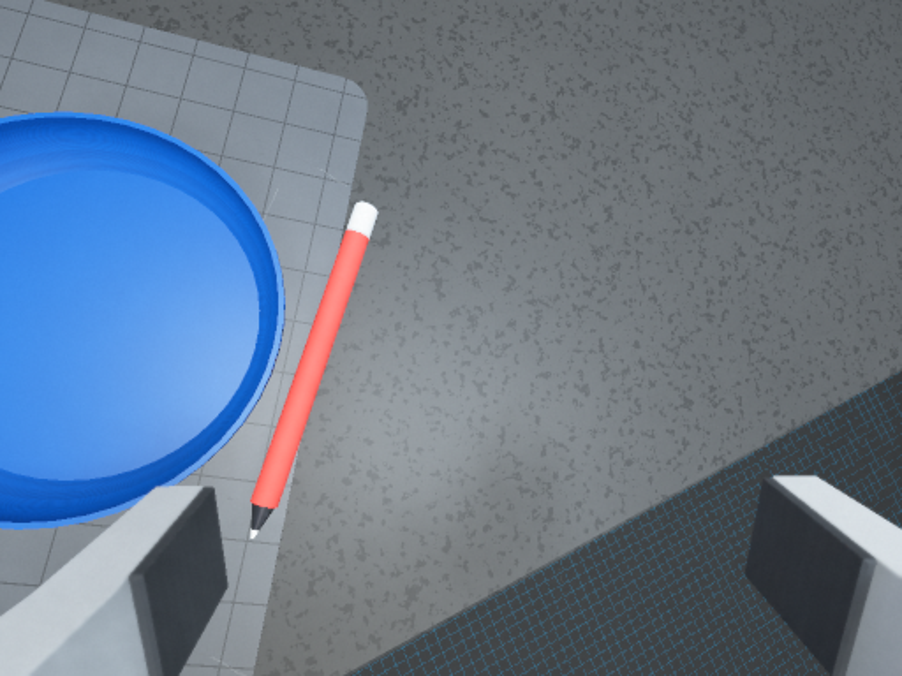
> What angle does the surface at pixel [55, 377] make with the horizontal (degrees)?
0
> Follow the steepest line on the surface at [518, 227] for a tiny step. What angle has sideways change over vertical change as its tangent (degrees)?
90
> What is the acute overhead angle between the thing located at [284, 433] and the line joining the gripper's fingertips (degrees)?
73
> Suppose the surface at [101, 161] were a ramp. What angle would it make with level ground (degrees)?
42
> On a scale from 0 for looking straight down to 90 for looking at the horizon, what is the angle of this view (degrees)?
14
